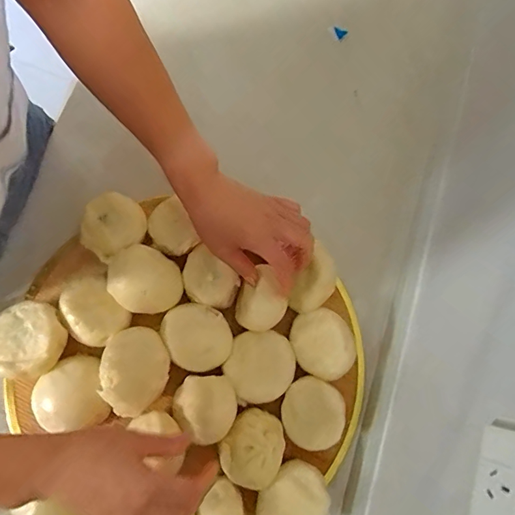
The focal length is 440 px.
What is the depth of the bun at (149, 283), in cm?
49.0
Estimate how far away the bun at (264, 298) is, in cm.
48.1
